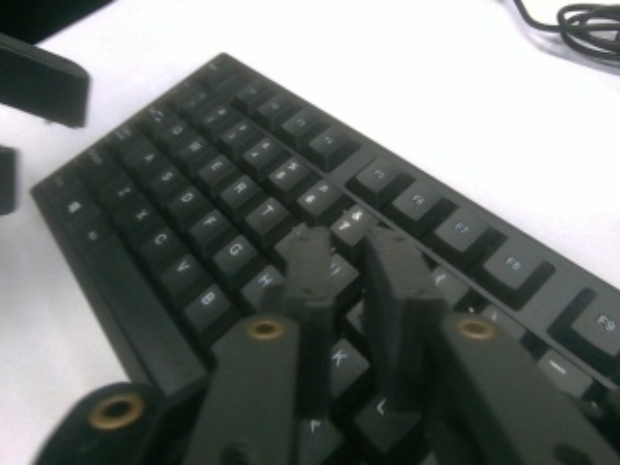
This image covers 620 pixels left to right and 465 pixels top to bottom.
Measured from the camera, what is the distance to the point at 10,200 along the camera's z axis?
121 millimetres

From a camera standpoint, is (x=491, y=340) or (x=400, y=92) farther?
(x=400, y=92)

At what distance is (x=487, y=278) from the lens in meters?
0.129

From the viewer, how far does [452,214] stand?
142mm

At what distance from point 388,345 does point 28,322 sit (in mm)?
173

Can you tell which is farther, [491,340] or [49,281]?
[49,281]

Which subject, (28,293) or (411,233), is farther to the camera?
(28,293)

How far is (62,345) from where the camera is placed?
6.80 inches

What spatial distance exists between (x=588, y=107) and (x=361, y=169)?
0.362 ft

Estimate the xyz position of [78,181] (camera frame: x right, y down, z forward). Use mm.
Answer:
(-111, -25, 202)

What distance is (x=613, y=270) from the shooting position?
0.144 m

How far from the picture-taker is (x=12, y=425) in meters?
0.157

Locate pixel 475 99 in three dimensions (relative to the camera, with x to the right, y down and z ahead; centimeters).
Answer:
(8.1, -6.5, 20.4)

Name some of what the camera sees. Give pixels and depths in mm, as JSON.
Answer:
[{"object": "keyboard", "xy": [219, 165], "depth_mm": 182}]

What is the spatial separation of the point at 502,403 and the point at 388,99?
188 mm

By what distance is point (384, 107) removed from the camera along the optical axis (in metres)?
0.214

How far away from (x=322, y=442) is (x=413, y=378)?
0.161 ft

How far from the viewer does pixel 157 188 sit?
0.604ft
